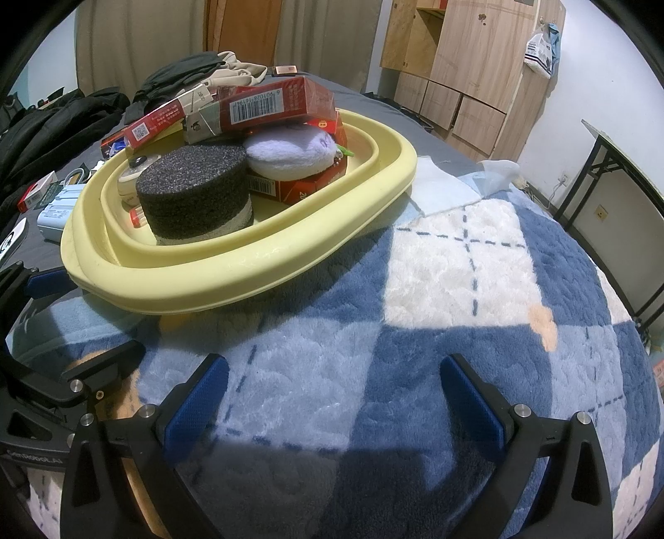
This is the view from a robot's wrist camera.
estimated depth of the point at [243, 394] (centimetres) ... 11
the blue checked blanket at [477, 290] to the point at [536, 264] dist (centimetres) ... 7
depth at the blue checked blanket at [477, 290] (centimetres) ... 14
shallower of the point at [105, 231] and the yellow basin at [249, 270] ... yellow basin at [249, 270]
